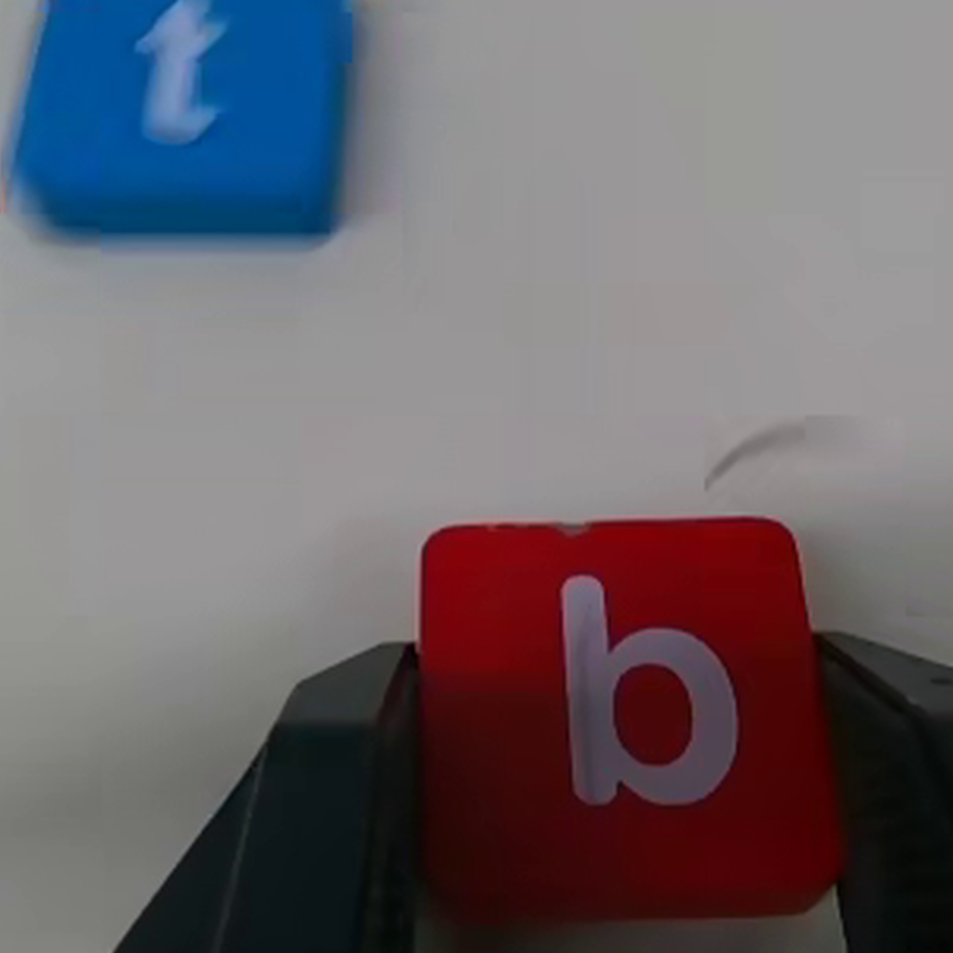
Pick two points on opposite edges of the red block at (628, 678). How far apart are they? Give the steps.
Actual size ≈ 3.0 cm
Edges: (626, 524), (633, 918)
Size in the image = sqrt((633 - 626)^2 + (918 - 524)^2) = 394 px
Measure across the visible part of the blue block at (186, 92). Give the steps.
Actual size ≈ 3.3 cm
Edges: (26, 92), (344, 92)
Size in the image = 344 - 26 = 318 px
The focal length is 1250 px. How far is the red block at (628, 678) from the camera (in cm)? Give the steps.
Depth = focal length * actual size / size in the image = 1250 * 3.0 / 394 = 9.5 cm
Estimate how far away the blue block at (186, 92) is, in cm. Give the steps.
Depth = focal length * actual size / size in the image = 1250 * 3.3 / 318 = 13.0 cm
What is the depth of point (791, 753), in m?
0.09
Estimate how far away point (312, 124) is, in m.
0.13
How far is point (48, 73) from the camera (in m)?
0.13
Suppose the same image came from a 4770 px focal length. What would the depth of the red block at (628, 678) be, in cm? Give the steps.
Depth = focal length * actual size / size in the image = 4770 * 3.0 / 394 = 36.3 cm
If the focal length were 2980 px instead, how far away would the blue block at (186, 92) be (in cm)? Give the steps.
Depth = focal length * actual size / size in the image = 2980 * 3.3 / 318 = 30.9 cm
